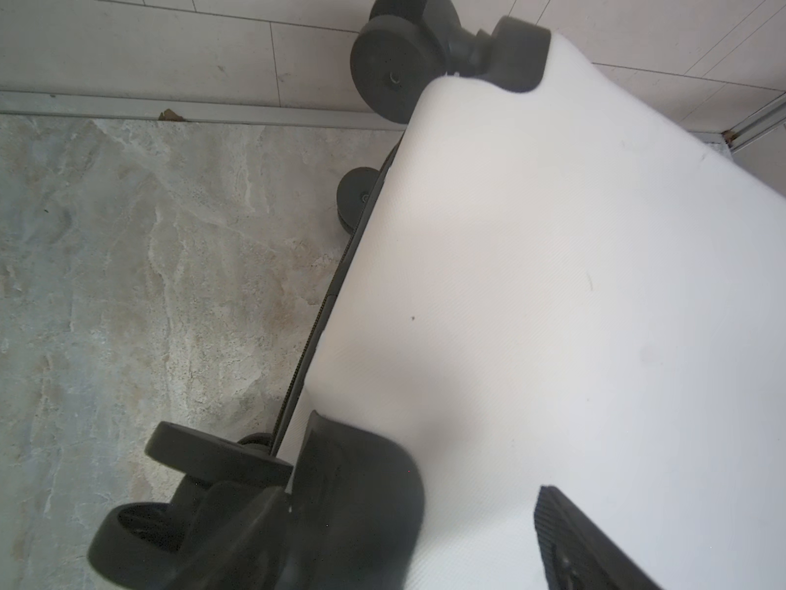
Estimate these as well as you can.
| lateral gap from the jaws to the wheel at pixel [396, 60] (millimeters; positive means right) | -11 |
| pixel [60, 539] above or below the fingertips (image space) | below |
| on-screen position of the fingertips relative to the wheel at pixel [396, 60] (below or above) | below |
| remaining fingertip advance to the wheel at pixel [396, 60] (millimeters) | 158 |
